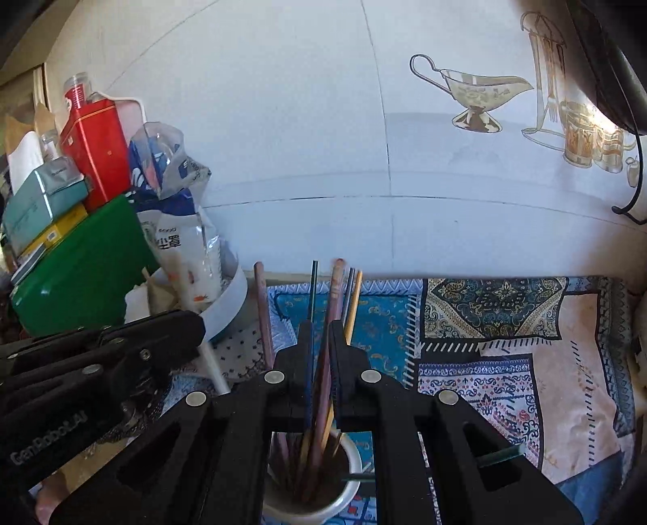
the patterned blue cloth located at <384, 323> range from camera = 0.34 meters
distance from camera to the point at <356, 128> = 0.23 meters
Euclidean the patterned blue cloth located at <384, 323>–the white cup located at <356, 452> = 0.21 meters
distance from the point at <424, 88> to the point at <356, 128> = 0.08 meters
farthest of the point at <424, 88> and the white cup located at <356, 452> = the point at <424, 88>
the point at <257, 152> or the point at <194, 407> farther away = the point at <257, 152>
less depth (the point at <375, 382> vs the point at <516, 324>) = the point at <375, 382>
